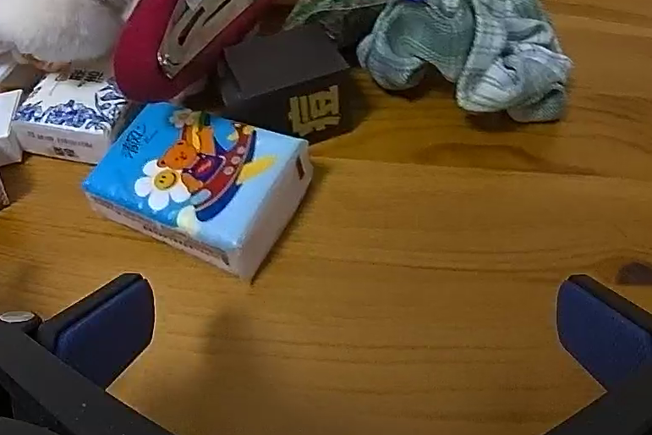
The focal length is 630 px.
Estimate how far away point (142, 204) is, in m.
0.194
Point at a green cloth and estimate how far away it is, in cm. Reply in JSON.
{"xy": [484, 33], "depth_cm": 22.9}
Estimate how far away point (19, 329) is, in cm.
8.3
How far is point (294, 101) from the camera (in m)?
0.222
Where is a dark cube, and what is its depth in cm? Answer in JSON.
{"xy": [287, 83], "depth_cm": 21.9}
